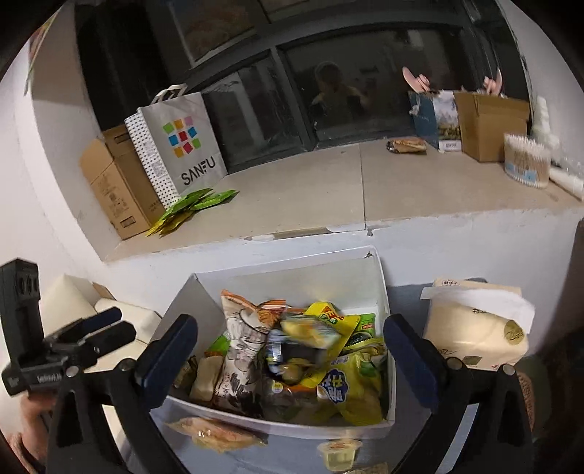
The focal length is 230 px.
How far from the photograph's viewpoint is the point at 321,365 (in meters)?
0.206

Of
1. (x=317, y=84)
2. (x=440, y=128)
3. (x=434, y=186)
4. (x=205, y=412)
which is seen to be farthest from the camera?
(x=317, y=84)

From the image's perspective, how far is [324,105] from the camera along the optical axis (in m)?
0.664

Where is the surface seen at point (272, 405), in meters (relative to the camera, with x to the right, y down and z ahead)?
(-0.018, 0.187, 0.229)

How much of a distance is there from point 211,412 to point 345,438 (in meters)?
0.137

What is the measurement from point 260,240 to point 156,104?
648 mm

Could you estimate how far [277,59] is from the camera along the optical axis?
0.562 meters

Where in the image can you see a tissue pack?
[477,321]

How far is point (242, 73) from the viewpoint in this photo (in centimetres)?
63.7

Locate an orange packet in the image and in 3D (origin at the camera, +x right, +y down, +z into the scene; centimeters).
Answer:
(215,433), at (-7.5, 18.8, 16.7)

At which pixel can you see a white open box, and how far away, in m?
(313,272), 0.302 m

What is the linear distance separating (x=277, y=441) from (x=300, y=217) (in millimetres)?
333

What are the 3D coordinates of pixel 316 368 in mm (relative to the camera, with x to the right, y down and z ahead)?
(29, 118, 205)

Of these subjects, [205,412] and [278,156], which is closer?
[205,412]

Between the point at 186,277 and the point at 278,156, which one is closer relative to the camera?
the point at 186,277

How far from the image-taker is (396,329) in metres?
0.093

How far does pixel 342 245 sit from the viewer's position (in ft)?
1.049

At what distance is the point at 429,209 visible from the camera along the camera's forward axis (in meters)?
0.268

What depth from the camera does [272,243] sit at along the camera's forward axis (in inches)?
14.00

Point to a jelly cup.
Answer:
(339, 451)

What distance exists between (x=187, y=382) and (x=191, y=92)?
99.8 cm
